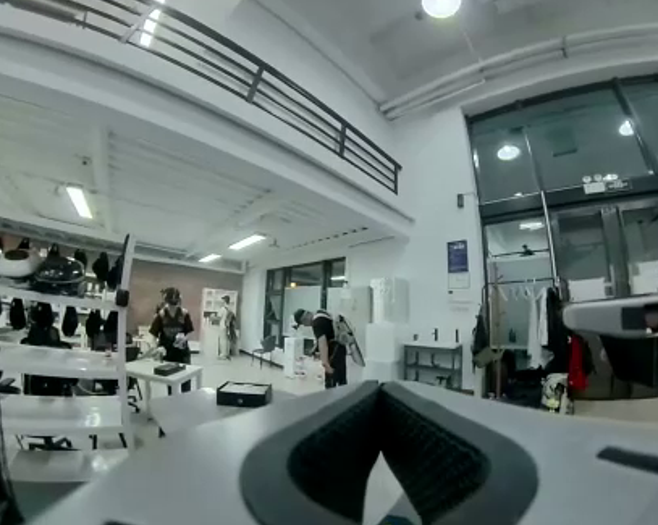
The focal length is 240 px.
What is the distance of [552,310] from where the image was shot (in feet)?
6.256

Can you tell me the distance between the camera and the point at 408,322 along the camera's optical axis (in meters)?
3.481

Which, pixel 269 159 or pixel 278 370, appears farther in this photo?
pixel 278 370

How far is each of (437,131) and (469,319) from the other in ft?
10.502

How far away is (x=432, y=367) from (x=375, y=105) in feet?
15.053

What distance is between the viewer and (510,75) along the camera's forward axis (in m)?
2.694

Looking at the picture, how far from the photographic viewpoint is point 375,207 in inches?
124.16

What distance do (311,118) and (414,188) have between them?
2.025 metres

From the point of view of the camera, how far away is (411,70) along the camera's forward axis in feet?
11.521

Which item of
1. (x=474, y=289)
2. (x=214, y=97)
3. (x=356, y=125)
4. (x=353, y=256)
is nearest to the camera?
(x=214, y=97)

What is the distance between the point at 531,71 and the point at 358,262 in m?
4.505

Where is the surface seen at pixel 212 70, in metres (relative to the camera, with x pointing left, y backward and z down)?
(1.216, -1.996, -1.849)

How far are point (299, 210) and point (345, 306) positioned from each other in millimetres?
1687

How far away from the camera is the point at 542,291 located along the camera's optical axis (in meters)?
2.076

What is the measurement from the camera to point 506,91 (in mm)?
2758

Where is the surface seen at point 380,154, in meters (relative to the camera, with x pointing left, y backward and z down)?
(-0.797, -3.734, -1.783)

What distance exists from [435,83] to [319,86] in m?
1.916

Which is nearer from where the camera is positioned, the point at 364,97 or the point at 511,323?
the point at 511,323

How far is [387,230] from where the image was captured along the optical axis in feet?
11.405

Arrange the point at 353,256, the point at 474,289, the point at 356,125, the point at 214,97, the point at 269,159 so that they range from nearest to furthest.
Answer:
1. the point at 214,97
2. the point at 269,159
3. the point at 474,289
4. the point at 356,125
5. the point at 353,256

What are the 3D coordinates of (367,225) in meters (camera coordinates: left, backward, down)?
(-0.539, -3.404, -0.531)

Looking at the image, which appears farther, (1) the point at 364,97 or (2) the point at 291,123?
(1) the point at 364,97

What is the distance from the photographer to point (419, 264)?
11.648ft
